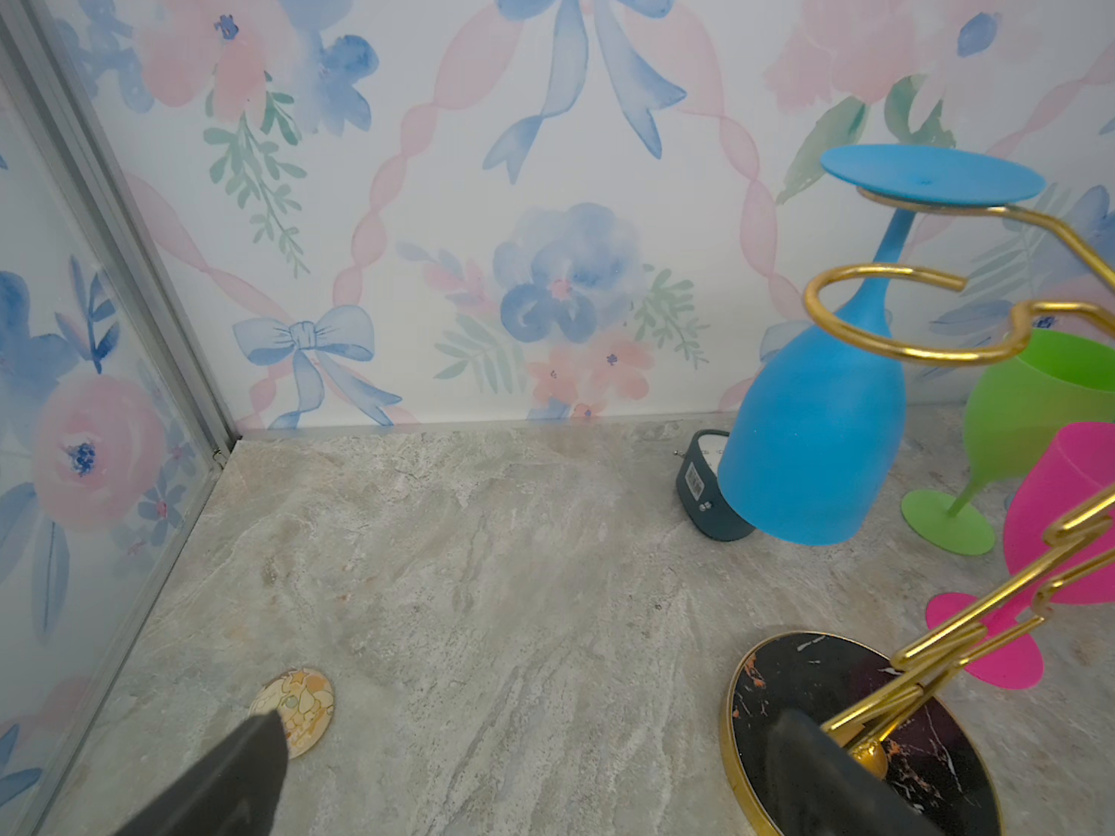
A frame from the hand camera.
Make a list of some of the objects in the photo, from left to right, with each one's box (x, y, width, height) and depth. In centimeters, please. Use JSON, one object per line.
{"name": "round beige coaster", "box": [250, 669, 84, 90], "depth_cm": 35.5}
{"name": "blue plastic wine glass", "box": [718, 145, 327, 401], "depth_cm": 24.6}

